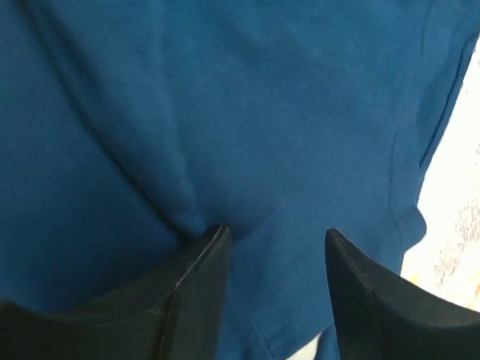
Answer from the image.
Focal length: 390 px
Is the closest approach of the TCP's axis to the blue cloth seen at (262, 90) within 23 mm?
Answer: no
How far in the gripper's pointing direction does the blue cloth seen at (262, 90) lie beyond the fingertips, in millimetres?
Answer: 44 mm
